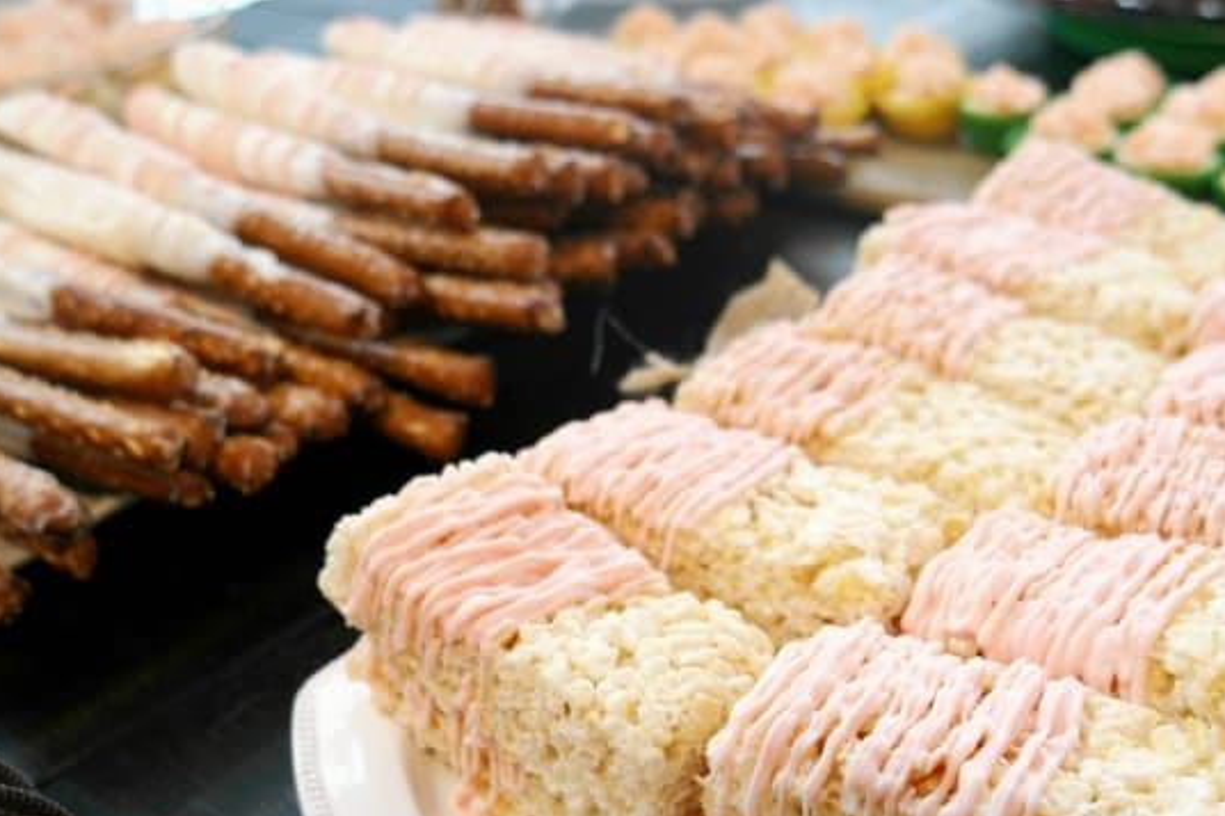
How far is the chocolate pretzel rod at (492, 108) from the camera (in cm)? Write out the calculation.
Opposite edges: (319, 80), (671, 149)
Actual size ≈ 14.2 cm
Size in the image = sqrt((671 - 319)^2 + (149 - 80)^2) = 359 px
Focal length ≈ 1370 px
Distance from the camera = focal length * actual size / size in the image = 1370 * 14.2 / 359 = 54.2 cm
